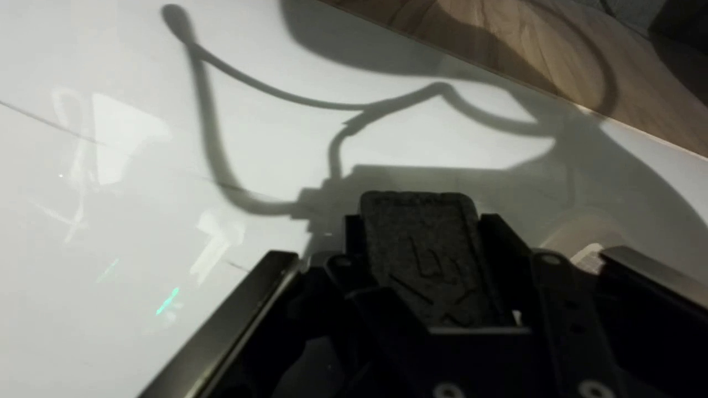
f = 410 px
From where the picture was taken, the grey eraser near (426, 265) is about 5.8 in away.
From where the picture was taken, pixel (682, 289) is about 4.3 in away.
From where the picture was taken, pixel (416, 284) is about 5.6 in away.
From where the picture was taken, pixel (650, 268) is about 4.7 in away.
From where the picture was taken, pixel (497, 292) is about 5.5 in away.
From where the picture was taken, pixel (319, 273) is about 4.9 in away.
